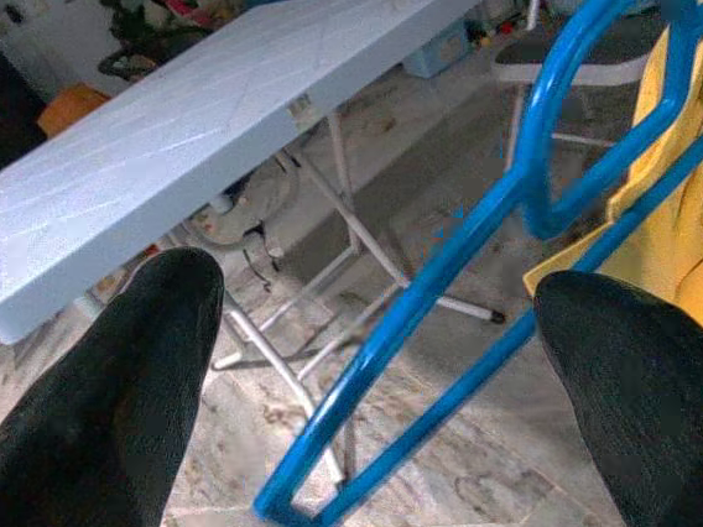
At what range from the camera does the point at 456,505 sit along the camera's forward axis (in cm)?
86.6

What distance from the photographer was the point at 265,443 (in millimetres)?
1095

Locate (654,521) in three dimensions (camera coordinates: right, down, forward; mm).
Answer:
(41, 35, 68)

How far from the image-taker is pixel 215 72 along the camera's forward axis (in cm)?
84.3

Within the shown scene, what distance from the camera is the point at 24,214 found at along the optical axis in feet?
2.182

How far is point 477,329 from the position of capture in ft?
3.578

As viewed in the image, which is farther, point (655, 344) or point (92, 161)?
point (92, 161)

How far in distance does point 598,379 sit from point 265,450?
1.097 meters

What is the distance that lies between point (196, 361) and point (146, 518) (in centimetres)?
2.4

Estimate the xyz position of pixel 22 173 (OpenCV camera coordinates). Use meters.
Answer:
(-0.603, -0.165, 0.898)

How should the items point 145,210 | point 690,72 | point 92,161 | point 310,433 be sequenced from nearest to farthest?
point 310,433
point 690,72
point 145,210
point 92,161

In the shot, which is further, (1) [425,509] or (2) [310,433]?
(1) [425,509]

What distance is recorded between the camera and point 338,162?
101.4 centimetres

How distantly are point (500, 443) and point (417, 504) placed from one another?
18.4cm

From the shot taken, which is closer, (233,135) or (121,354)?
(121,354)

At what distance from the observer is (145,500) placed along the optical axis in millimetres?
67

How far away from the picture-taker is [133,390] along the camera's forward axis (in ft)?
0.210

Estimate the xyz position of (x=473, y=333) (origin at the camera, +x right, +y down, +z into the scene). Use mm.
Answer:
(264, 151, 1086)

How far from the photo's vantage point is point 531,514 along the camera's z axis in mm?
818

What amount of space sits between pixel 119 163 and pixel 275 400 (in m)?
0.702

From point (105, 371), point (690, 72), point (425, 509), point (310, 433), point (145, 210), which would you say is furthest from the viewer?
point (425, 509)

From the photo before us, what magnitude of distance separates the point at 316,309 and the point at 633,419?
4.129 feet

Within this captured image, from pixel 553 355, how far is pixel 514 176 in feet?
0.203
